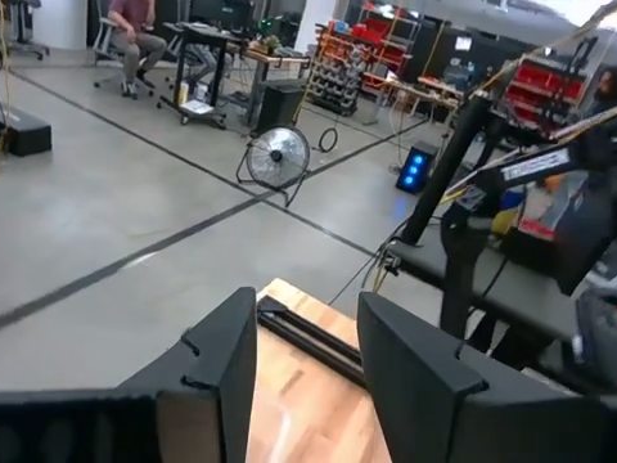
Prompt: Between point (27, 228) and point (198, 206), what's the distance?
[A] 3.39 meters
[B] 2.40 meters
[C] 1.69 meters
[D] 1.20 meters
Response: D

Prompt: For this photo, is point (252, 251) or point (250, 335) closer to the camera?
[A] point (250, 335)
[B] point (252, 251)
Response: A

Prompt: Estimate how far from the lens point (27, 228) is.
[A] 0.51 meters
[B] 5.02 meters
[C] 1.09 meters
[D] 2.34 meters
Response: D

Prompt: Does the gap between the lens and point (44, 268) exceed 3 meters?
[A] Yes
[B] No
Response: B

